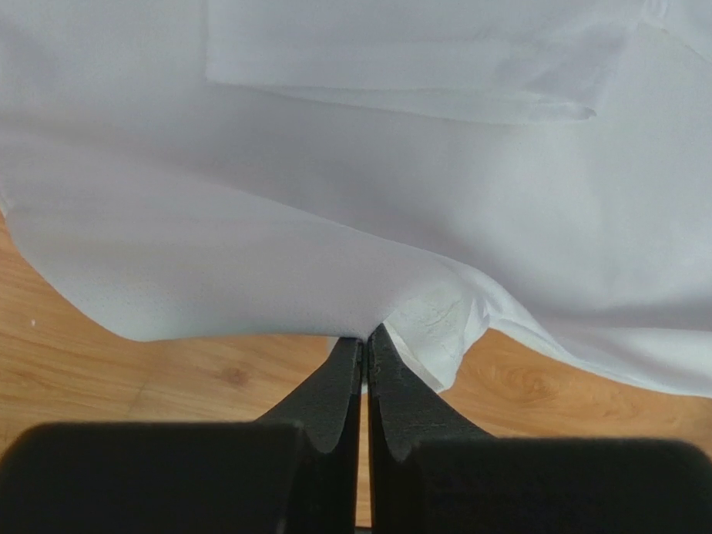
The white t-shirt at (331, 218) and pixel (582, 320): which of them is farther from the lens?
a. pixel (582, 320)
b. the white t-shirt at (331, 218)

a

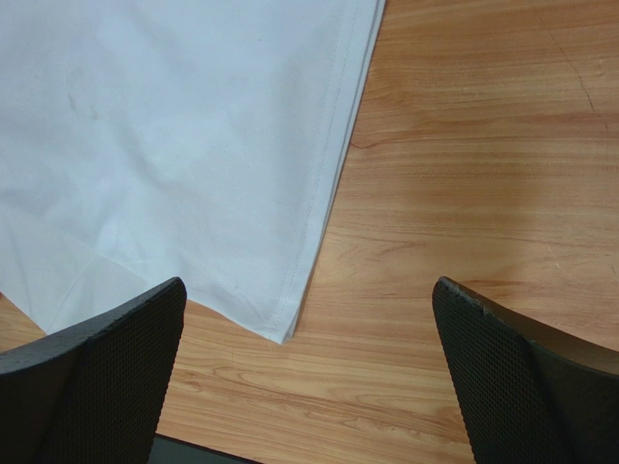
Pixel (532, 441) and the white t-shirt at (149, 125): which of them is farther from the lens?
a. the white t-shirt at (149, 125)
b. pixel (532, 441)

a

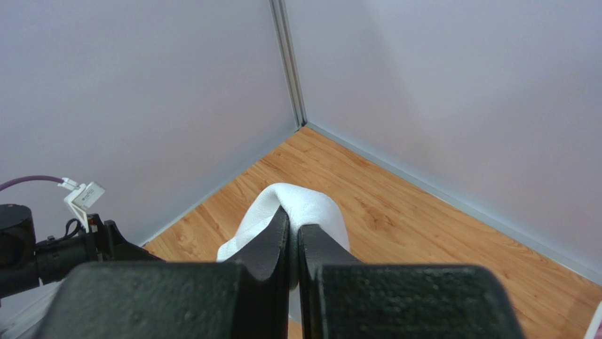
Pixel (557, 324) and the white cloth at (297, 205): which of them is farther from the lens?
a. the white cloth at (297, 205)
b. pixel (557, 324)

b

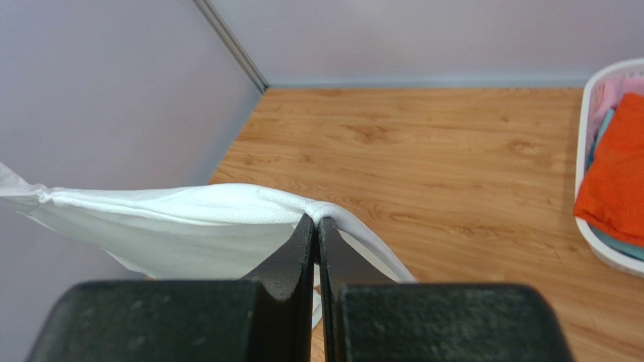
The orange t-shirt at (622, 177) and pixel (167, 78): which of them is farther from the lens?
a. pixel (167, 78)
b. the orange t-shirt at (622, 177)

a

